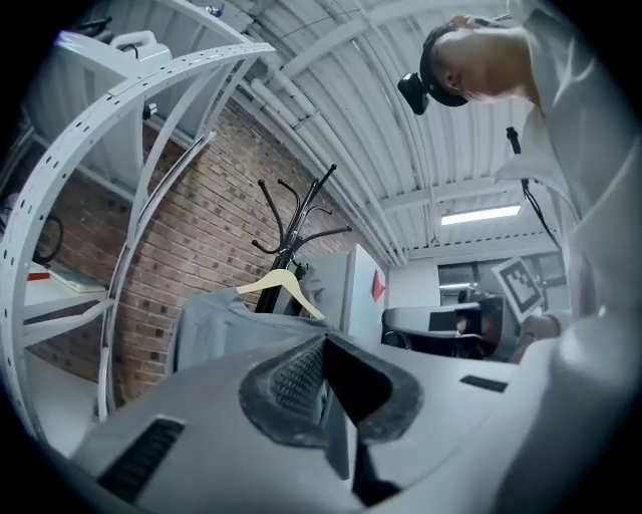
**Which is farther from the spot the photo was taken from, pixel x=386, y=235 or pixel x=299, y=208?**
Pixel x=386, y=235.

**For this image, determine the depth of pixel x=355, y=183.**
154.8 cm.

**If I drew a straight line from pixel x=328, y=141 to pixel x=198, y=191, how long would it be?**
105.0 cm.

